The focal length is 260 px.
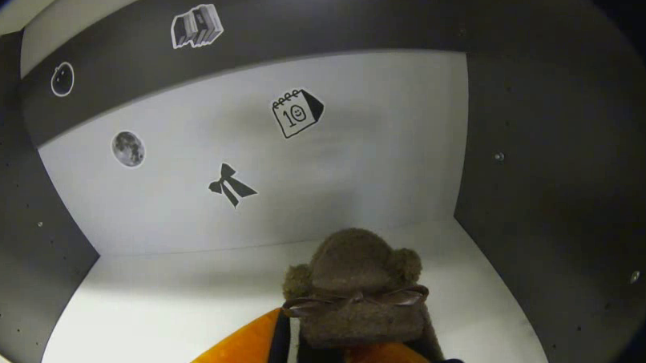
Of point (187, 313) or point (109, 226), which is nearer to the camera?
point (187, 313)

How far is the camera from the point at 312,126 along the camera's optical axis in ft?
0.713

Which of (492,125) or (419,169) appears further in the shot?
(419,169)

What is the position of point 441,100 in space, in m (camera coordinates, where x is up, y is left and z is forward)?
(0.086, -0.111, 0.212)

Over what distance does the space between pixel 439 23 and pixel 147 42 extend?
0.260m

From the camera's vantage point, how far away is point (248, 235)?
26.8 cm

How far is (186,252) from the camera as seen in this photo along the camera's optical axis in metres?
0.274

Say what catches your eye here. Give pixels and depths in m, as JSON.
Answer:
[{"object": "fuzzy brown shoe", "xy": [357, 286], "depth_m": 0.119}]

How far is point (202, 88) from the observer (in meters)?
0.189

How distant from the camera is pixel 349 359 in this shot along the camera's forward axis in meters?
0.084

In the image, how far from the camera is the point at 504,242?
178 mm

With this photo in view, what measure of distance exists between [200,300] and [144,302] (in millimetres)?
73

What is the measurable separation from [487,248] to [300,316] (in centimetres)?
19.3

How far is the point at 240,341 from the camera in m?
0.096

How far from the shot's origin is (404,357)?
80mm

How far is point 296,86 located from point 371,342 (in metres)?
0.206

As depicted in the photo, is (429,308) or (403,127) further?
(403,127)

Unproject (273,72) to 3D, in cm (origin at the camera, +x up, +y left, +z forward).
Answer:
(10.2, 3.8, 19.1)
